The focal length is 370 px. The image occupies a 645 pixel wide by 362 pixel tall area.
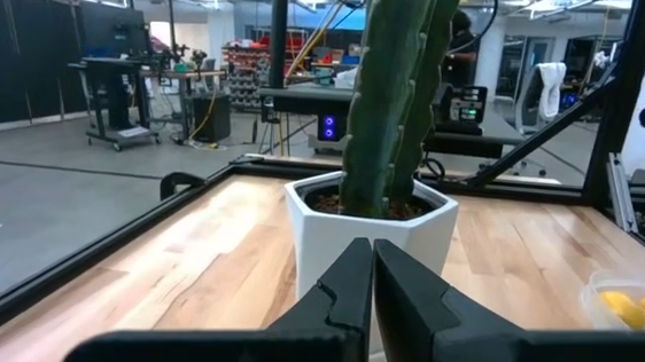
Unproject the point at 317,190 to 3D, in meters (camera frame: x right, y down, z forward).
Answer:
(-0.005, 0.009, 0.354)

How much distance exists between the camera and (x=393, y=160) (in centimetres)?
29.3

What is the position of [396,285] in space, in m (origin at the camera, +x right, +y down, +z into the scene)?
(0.015, 0.022, 0.076)

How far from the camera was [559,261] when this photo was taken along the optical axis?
52.3 cm

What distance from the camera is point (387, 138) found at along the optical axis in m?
0.28

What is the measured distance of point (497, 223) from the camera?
0.65 m

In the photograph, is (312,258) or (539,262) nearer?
(312,258)

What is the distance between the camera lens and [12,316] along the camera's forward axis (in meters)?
0.36

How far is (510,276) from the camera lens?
47.6 centimetres

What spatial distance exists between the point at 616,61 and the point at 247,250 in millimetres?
711

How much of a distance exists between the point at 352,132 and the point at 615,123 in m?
0.65

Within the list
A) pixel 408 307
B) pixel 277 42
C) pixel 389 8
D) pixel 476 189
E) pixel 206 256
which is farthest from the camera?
pixel 277 42

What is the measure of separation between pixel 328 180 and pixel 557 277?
1.154 ft

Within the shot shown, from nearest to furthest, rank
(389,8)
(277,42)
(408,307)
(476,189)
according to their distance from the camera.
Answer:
(408,307), (389,8), (476,189), (277,42)

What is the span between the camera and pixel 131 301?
38.5 centimetres

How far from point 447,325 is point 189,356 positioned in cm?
4.0

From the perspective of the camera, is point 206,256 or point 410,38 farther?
point 206,256

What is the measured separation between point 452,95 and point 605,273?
1.089 feet

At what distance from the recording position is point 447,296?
0.07 metres

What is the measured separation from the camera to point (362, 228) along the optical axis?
0.889 feet

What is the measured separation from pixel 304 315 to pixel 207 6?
563.7 cm

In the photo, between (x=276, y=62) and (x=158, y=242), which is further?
(x=276, y=62)

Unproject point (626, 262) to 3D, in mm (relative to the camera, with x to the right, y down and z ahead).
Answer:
(449, 121, 521)
